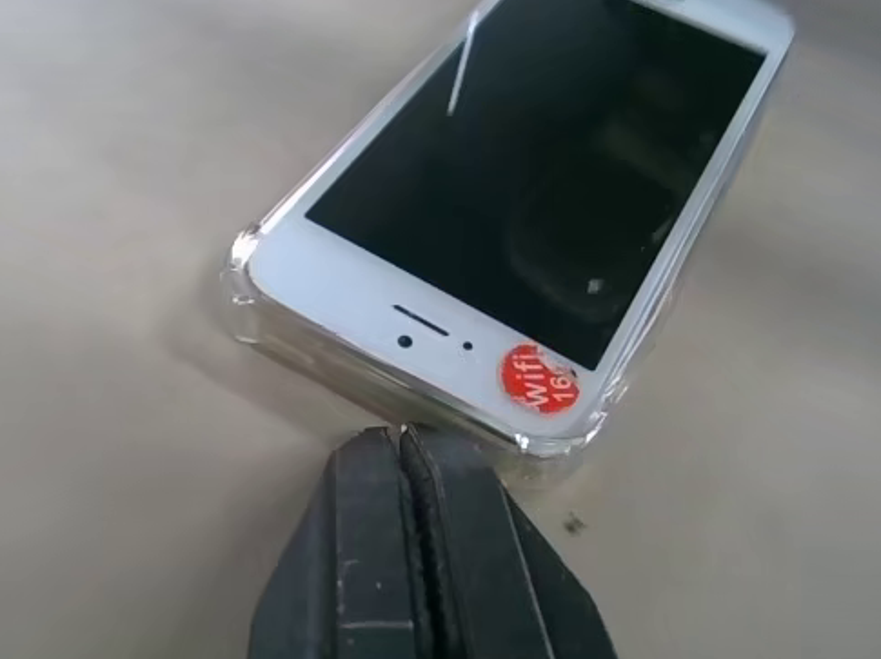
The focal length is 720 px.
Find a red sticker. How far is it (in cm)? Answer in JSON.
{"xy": [542, 376], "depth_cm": 10.6}
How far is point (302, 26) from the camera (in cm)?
14.8
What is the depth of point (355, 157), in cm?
12.3
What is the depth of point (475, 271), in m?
0.12
